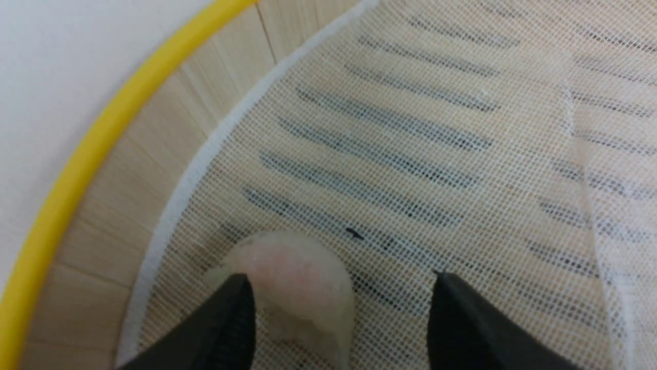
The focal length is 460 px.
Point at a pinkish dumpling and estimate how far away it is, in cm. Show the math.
Position in the image: (295, 271)
Edges: (238, 242), (351, 335)
Span in the image = √((351 - 238)² + (335 - 242)²) = 146 px
Real span ≈ 4.2 cm
Depth = focal length × real span / span in the image = 460 × 4.2 / 146 = 13.2 cm
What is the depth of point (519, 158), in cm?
14.7
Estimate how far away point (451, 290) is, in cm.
10.2
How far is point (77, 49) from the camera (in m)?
0.113
